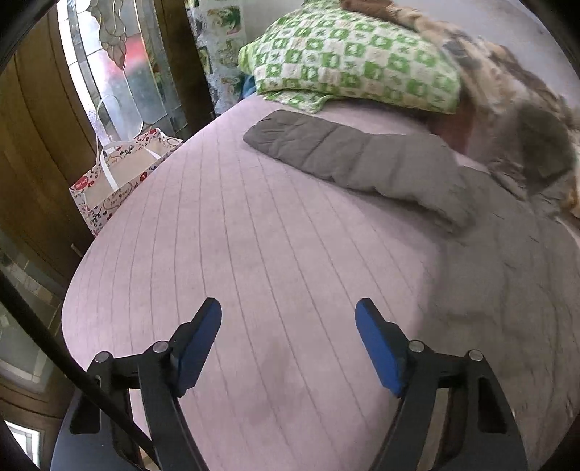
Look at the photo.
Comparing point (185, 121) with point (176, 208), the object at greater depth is point (185, 121).
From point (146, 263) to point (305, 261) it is 20.6 cm.
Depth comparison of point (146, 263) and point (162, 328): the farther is point (146, 263).
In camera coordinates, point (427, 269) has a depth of 22.2 cm.
